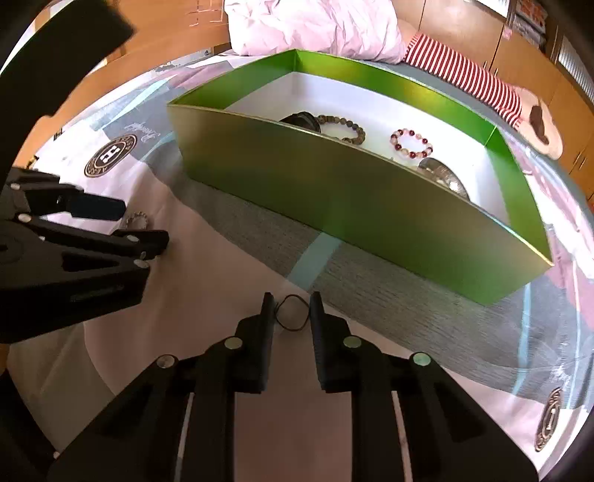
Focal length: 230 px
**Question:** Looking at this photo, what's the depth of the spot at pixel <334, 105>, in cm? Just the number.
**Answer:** 25.9

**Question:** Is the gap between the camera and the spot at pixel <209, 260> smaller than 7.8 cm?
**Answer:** No.

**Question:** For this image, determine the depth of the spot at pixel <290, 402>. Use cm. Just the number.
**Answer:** 9.9

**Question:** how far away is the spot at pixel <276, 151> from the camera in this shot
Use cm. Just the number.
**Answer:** 11.6

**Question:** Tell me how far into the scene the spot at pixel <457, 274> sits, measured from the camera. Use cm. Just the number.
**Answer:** 12.0

